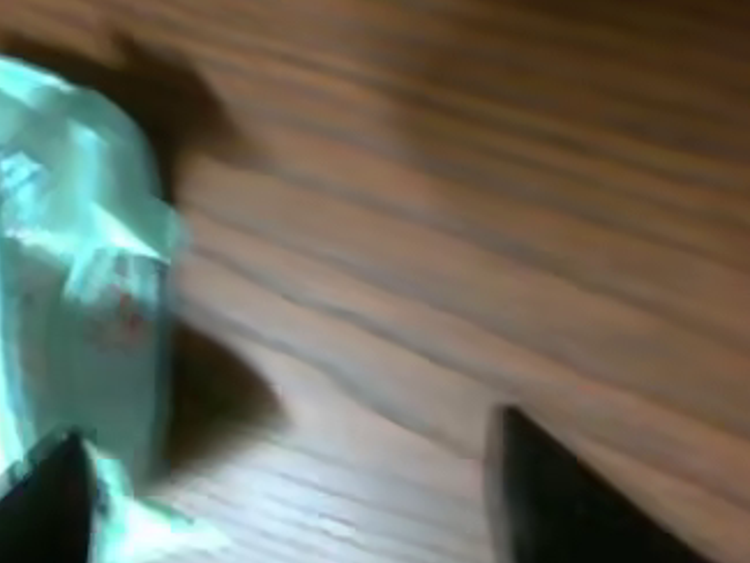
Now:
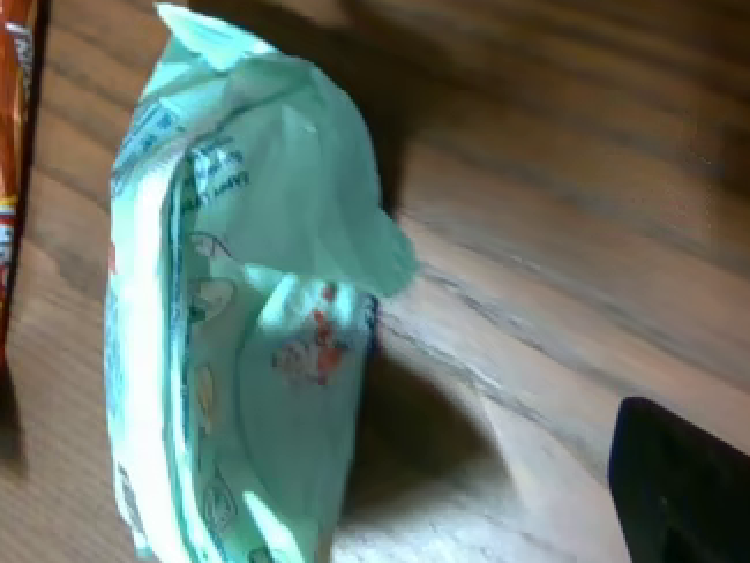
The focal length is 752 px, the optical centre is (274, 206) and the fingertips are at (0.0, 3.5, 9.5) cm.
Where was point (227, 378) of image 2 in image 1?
[41, 348]
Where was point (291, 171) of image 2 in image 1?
[77, 167]
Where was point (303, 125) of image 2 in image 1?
[85, 133]
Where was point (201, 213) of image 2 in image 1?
[6, 203]
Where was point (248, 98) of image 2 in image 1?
[38, 115]
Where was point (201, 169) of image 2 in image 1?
[4, 169]
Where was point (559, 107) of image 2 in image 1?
[294, 118]
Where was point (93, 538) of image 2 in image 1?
out of view
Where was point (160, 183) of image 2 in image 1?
out of view
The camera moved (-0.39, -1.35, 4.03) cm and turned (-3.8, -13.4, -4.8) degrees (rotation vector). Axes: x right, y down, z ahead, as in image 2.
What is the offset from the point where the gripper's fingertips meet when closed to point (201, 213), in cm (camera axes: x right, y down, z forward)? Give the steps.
Same point in image 1: (6, 203)
Lens distortion: small
Without the rotation = (6, 203) rotated by (3.8, 13.4, 4.8) degrees = (195, 140)
Parallax in y = 140 − 213 = -73 px
Pixels from centre = 140 − 206 = -66 px
Depth = (focal length × move down − pixels from centre × move ahead) ÷ parallax = (752 × (-1.35) − (-66) × 4.03) ÷ (-73) = (-1015.2 − (-265.98)) ÷ (-73) = -749.22 ÷ (-73) = 10.3 cm
Right of the camera = (x − centre x) × depth ÷ focal length = (201 − 274) × 10.3 ÷ 752 = -1.0 cm
Down from the camera = (y − centre y) × depth ÷ focal length = (213 − 206) × 10.3 ÷ 752 = 0.1 cm
From the fingertips = (right, down, depth) − fingertips = (-1.0, 0.1, 10.3) − (0.0, 3.5, 9.5) = (-1.0, -3.4, 0.8) cm
Between the fingers? no
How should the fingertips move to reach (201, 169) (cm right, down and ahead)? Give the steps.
Same point in image 1: (4, 169)
Lens distortion: small
Without the rotation = (4, 169) rotated by (3.8, 13.4, 4.8) degrees = (195, 108)
Parallax in y = 108 − 169 = -61 px
Pixels from centre = 108 − 206 = -98 px
Depth = (focal length × move down − pixels from centre × move ahead) ÷ parallax = (752 × (-1.35) − (-98) × 4.03) ÷ (-61) = (-1015.2 − (-394.94)) ÷ (-61) = -620.26 ÷ (-61) = 10.2 cm
Right of the camera = (x − centre x) × depth ÷ focal length = (201 − 274) × 10.2 ÷ 752 = -1.0 cm
Down from the camera = (y − centre y) × depth ÷ focal length = (169 − 206) × 10.2 ÷ 752 = -0.5 cm
From the fingertips = (right, down, depth) − fingertips = (-1.0, -0.5, 10.2) − (0.0, 3.5, 9.5) = (-1.0, -4.0, 0.7) cm
Between the fingers? no
